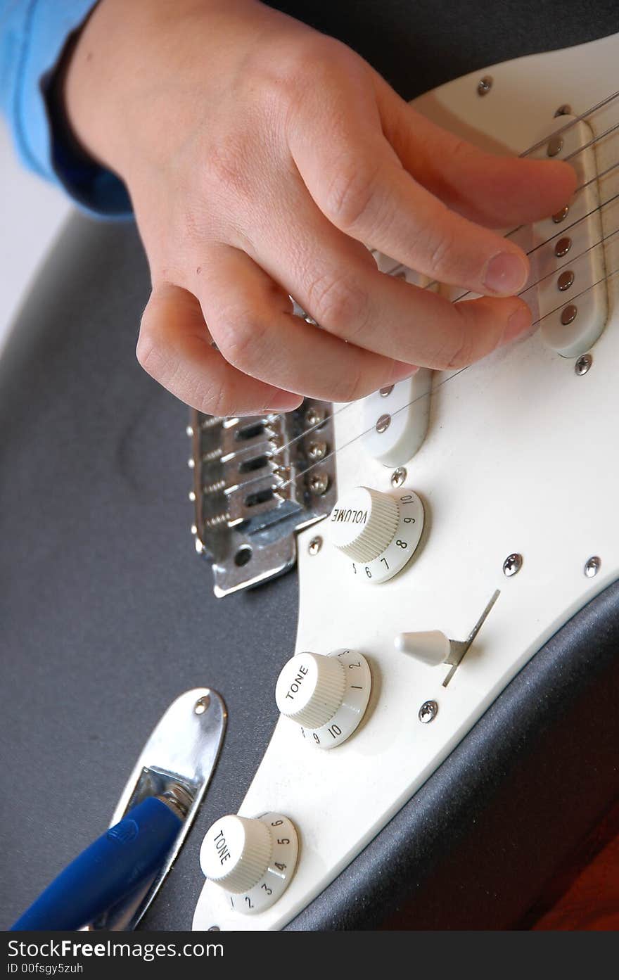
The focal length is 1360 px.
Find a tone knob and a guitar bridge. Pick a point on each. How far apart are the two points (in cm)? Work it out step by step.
Tone knob: pixel (324, 694), depth ≈ 29.3 cm
Guitar bridge: pixel (259, 488), depth ≈ 36.5 cm
Difference across the image ≈ 4.8 cm
Depth difference = 36.5 - 29.3 = 7.2 cm
Total distance = sqrt(difference across the image^2 + depth difference^2) = sqrt(4.8^2 + 7.2^2) = 8.7 cm
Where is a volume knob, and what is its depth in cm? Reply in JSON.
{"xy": [376, 530], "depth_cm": 30.4}
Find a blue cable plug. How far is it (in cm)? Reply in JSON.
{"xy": [107, 869], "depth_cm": 32.3}
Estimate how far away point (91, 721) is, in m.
0.386
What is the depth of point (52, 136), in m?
0.429
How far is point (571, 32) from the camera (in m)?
0.313
